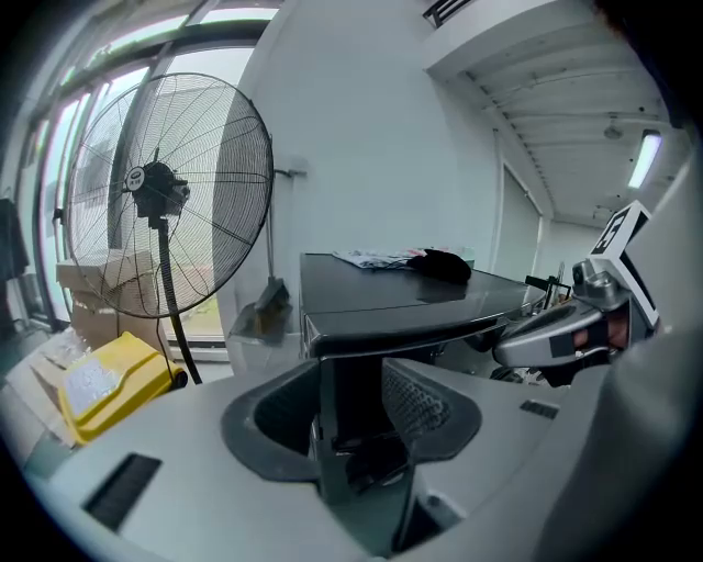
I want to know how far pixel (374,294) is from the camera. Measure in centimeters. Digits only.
19.6
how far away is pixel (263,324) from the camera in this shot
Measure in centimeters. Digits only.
57.0
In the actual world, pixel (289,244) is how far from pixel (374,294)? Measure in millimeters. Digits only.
669
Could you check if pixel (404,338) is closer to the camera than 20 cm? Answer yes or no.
yes
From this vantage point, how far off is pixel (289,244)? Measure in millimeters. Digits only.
757
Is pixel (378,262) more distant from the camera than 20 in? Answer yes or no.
no
